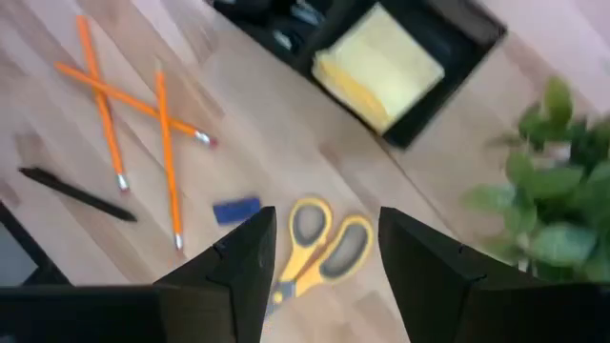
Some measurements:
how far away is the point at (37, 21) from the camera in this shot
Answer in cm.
Approximately 31.2 centimeters.
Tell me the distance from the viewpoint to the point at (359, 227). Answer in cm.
The point at (359, 227) sits about 28.7 centimeters away.
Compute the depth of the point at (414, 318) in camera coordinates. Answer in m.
Maybe 0.082 meters.
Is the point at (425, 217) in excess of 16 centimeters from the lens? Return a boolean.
True
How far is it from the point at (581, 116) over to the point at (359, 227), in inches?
About 7.8 inches apart.
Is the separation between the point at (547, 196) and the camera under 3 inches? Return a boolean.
False
